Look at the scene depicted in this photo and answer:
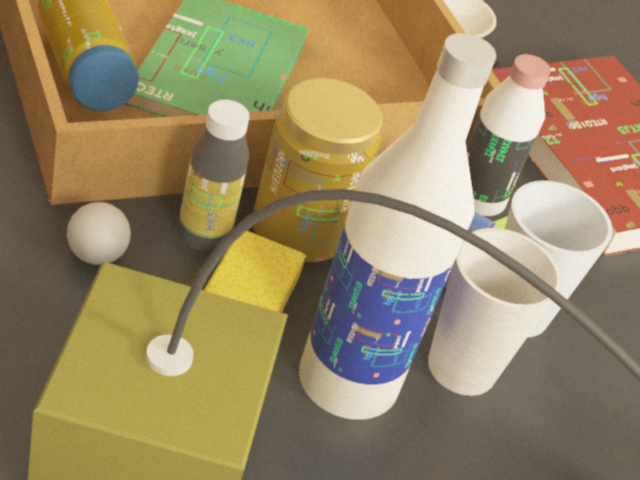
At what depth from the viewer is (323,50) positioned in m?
1.169

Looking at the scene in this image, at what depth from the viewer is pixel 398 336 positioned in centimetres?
79.8

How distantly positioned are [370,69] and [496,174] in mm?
210

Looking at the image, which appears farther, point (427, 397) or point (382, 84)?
point (382, 84)

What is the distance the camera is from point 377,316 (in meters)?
0.783

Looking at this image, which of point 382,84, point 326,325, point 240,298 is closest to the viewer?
point 326,325

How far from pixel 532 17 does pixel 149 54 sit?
45.2 cm

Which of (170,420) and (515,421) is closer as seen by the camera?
(170,420)

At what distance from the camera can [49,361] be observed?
2.746ft

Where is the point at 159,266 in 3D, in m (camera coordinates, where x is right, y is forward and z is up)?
(-0.124, 0.923, -0.020)

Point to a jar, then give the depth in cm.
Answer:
(90, 52), 96.6 cm

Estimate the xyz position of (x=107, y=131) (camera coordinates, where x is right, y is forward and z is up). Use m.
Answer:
(-0.162, 0.910, 0.083)

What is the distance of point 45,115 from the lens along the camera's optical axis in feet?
3.049

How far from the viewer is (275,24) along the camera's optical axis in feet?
3.789

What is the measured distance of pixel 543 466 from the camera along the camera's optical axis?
86.5cm

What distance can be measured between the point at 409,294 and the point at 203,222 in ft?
0.723

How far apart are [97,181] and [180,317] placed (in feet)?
0.883

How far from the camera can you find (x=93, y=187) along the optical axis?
948mm
